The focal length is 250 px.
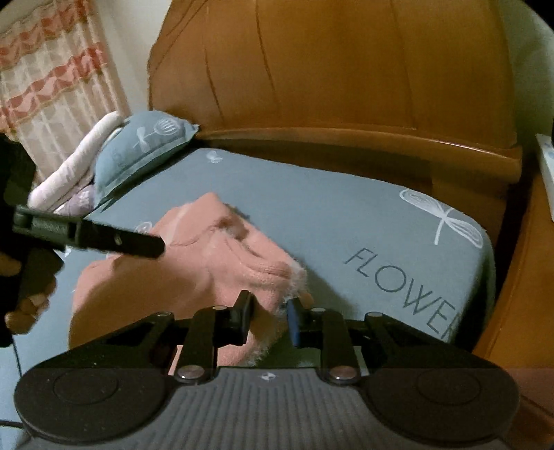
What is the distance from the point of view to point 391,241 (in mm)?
211

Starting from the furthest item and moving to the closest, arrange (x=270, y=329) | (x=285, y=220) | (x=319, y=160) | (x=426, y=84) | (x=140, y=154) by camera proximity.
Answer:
(x=140, y=154) → (x=319, y=160) → (x=285, y=220) → (x=426, y=84) → (x=270, y=329)

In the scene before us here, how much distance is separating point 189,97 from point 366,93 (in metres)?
0.666

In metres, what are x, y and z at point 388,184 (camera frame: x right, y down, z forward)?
(0.142, -0.064, 0.276)

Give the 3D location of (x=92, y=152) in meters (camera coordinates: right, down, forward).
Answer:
(-0.644, -0.320, 0.760)

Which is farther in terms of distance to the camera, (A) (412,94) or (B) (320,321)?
(A) (412,94)

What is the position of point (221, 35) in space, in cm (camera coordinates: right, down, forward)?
(-9.7, -43.6, 42.2)

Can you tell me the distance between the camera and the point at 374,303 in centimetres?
17.4

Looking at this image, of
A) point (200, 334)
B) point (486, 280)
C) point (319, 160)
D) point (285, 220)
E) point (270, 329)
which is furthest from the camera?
point (319, 160)

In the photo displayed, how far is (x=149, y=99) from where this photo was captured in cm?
132.5

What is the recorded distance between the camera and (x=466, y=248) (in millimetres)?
171

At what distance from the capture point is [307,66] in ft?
0.978

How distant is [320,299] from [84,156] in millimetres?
968

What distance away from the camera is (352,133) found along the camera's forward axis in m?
0.277

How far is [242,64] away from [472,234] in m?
0.470

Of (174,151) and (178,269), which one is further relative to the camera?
(174,151)

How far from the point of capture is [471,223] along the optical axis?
0.186 m

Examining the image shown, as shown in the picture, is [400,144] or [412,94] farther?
[400,144]

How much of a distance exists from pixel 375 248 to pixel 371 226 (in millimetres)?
32

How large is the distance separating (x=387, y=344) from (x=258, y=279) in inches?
3.32

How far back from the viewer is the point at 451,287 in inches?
6.08

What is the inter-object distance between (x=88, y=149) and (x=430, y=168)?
1012 mm

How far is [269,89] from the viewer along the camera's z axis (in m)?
0.393
